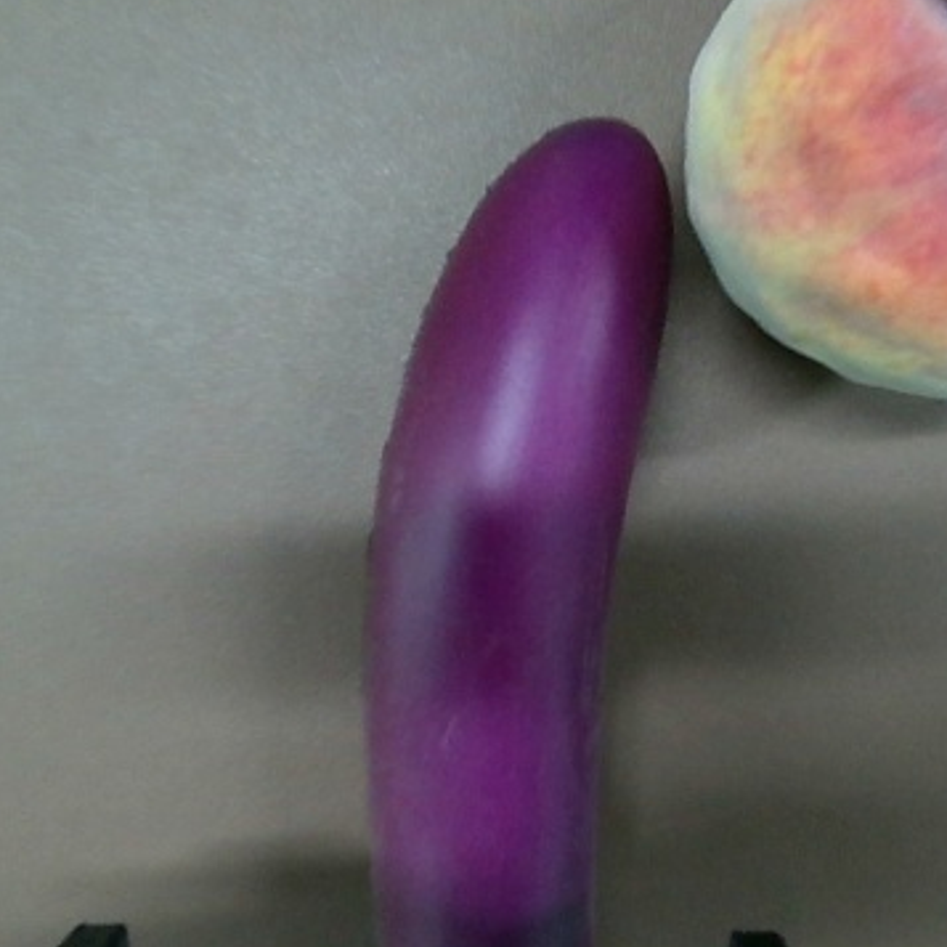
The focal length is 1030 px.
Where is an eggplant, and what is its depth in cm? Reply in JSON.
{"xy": [507, 460], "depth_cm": 15.2}
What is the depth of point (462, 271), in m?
0.155
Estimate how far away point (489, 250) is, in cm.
15.2
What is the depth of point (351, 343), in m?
0.184
